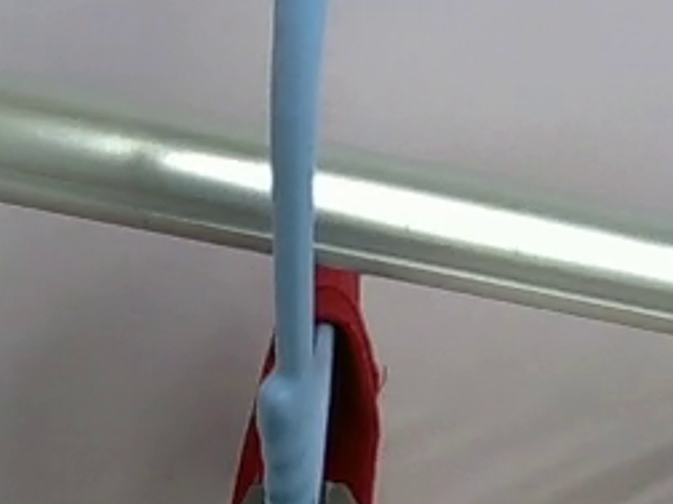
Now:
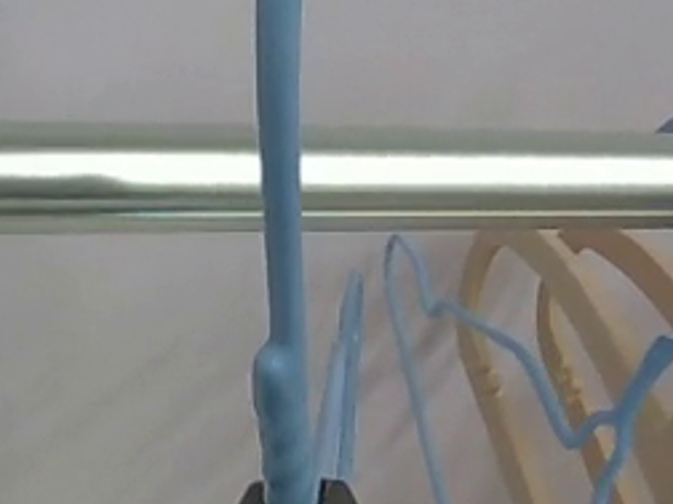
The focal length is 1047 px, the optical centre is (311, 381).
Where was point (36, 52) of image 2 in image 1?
[480, 90]
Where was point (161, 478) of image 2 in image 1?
out of view
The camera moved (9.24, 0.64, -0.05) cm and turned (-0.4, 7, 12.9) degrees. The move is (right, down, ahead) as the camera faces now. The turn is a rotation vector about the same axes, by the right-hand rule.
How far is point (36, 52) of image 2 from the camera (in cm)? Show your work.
Match in image 1: (480, 90)
Lens distortion: small
With the camera's turn undone = (480, 90) rotated by (0.4, -7, -12.9) degrees = (283, 69)
Disparity in x = 283 − 36 = 247 px
Pixels from centre = 283 − 311 = -28 px
Depth = (focal length × move right − pixels from centre × move ahead) ÷ disparity = (1047 × 9.24 − (-28) × (-0.05)) ÷ 247 = (9674.28 − 1.4) ÷ 247 = 9672.88 ÷ 247 = 39.2 cm
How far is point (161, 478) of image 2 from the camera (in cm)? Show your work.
Match in image 1: out of view, so can't triangulate
Estimated depth ≈ 56.5 cm
